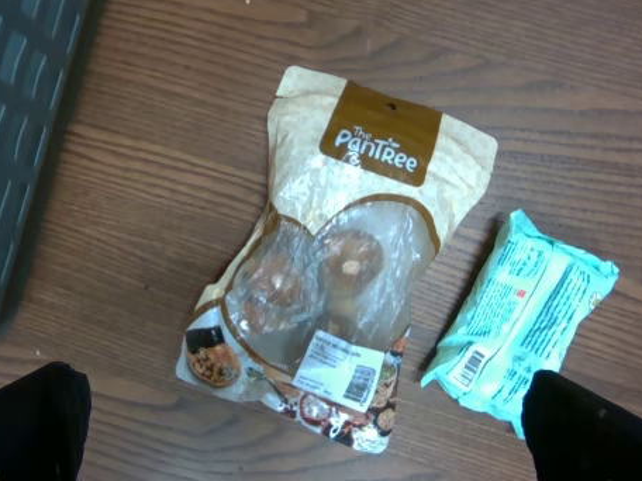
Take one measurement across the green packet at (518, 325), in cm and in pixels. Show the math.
True size ≈ 12.1 cm
Opposite edges: (470, 408), (565, 244)
Size in pixels = √((565 − 470)² + (408 − 244)²) = 190 px
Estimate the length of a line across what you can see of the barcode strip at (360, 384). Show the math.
True size ≈ 2.3 cm
Opposite edges: (353, 402), (367, 368)
Size in pixels = √((367 − 353)² + (402 − 368)²) = 37 px
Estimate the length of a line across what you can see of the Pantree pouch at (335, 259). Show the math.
True size ≈ 21.8 cm
Opposite edges: (277, 411), (397, 98)
Size in pixels = √((397 − 277)² + (411 − 98)²) = 335 px
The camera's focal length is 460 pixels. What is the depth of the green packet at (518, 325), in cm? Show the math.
Depth = focal length × true size ÷ size in pixels = 460 × 12.1 ÷ 190 = 29.3 cm
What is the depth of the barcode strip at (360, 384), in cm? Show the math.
Depth = focal length × true size ÷ size in pixels = 460 × 2.3 ÷ 37 = 28.6 cm
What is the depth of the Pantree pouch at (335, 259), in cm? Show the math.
Depth = focal length × true size ÷ size in pixels = 460 × 21.8 ÷ 335 = 29.9 cm
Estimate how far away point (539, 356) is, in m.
0.279
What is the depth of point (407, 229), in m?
0.281
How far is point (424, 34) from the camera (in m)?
0.322
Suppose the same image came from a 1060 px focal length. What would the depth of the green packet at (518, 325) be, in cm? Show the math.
Depth = focal length × true size ÷ size in pixels = 1060 × 12.1 ÷ 190 = 67.5 cm
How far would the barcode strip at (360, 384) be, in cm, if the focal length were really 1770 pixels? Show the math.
Depth = focal length × true size ÷ size in pixels = 1770 × 2.3 ÷ 37 = 110.0 cm
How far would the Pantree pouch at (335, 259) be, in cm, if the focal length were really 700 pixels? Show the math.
Depth = focal length × true size ÷ size in pixels = 700 × 21.8 ÷ 335 = 45.6 cm
